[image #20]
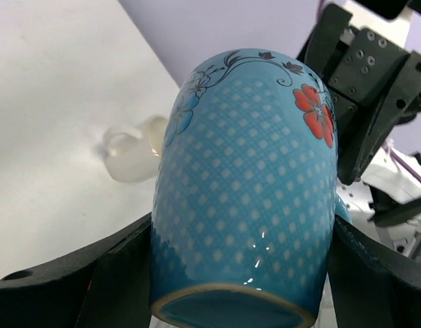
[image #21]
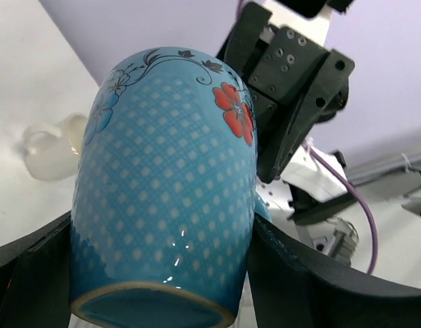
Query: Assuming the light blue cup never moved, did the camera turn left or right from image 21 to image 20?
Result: left
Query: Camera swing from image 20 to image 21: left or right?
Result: right
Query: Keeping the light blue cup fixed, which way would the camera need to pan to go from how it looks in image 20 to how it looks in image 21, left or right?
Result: right
